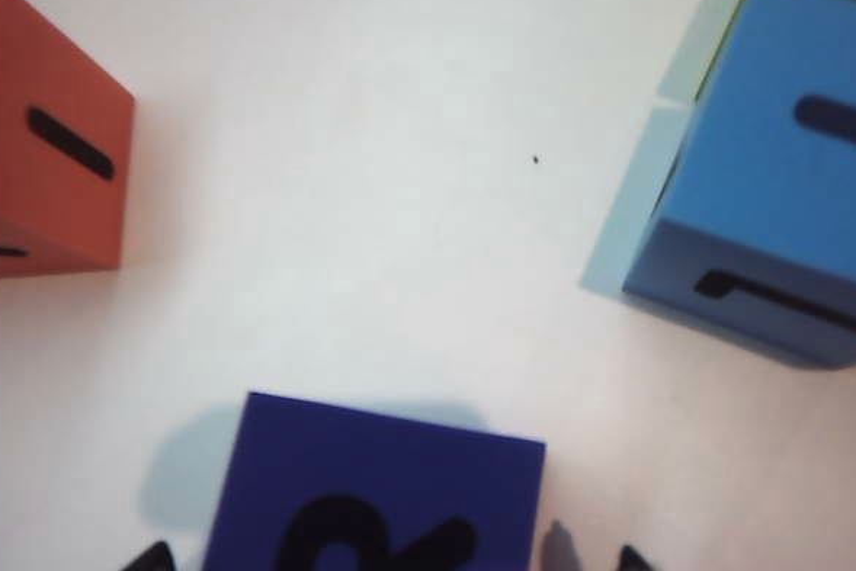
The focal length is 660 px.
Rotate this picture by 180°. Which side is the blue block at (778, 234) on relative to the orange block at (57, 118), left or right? left
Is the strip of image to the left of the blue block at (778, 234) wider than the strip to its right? yes
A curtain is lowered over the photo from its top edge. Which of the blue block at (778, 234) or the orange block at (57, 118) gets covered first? the orange block
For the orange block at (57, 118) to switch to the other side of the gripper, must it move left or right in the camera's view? right
